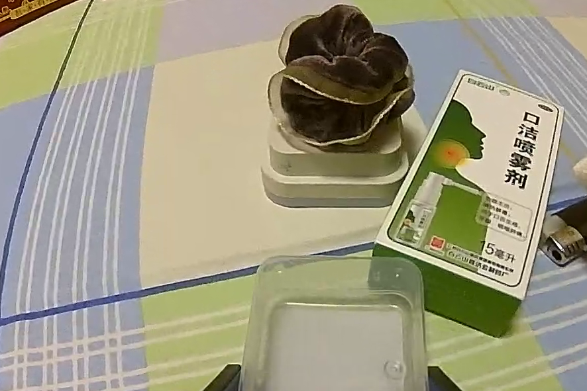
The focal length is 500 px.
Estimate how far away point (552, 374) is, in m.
0.166
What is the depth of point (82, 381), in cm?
16.5
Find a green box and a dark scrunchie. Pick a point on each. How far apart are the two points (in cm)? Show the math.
Green box: pixel (470, 207), depth ~ 17.4 cm
Dark scrunchie: pixel (341, 85), depth ~ 17.1 cm
Difference across the image ~ 6.4 cm
Depth difference = 17.4 - 17.1 = 0.3 cm
Total distance = sqrt(difference across the image**2 + depth difference**2) = sqrt(6.4**2 + 0.3**2) = 6.4 cm
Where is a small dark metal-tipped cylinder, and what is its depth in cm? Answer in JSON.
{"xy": [573, 237], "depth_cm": 19.7}
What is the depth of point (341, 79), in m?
0.171
